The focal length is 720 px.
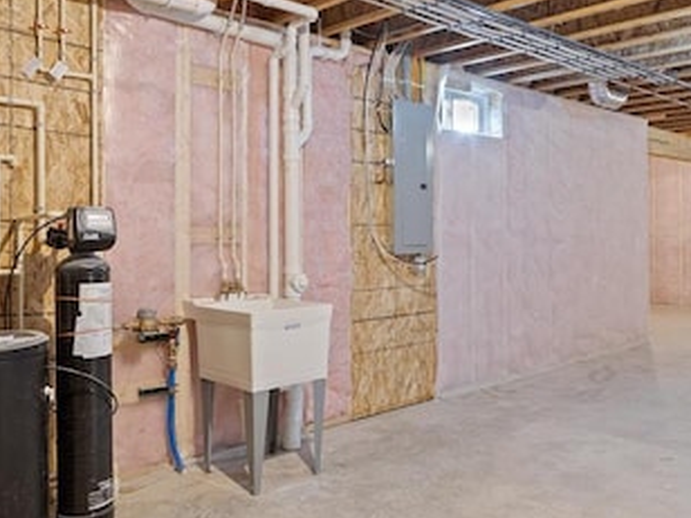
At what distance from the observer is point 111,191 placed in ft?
10.9

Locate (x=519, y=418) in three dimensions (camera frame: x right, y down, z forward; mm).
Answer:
(1094, 995, 4552)

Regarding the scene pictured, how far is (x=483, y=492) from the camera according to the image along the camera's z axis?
129 inches

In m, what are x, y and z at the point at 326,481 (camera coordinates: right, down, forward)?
(-0.09, 1.04, 3.43)

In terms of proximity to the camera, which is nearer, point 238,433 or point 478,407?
point 238,433

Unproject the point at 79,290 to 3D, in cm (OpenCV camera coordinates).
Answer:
(-100, 11, 272)

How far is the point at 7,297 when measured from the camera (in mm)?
3016

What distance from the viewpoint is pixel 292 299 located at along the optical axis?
395 centimetres

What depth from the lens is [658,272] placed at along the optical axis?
10792mm

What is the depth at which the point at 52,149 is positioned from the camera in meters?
3.15

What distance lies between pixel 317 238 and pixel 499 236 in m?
1.88

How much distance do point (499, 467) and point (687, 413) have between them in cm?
171

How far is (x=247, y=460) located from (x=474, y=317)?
2.45 m

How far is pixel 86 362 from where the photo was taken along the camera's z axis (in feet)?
8.98

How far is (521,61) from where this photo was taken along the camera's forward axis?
525 centimetres

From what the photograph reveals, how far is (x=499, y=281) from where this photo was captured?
5570 millimetres

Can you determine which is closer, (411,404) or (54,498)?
(54,498)

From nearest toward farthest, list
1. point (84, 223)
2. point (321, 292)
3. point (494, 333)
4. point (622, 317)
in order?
point (84, 223) < point (321, 292) < point (494, 333) < point (622, 317)

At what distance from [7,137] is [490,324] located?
3.67m

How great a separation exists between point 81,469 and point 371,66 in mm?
2997

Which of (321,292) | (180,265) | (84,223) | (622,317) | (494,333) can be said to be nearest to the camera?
(84,223)

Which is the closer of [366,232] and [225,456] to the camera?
[225,456]

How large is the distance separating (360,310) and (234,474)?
1377mm
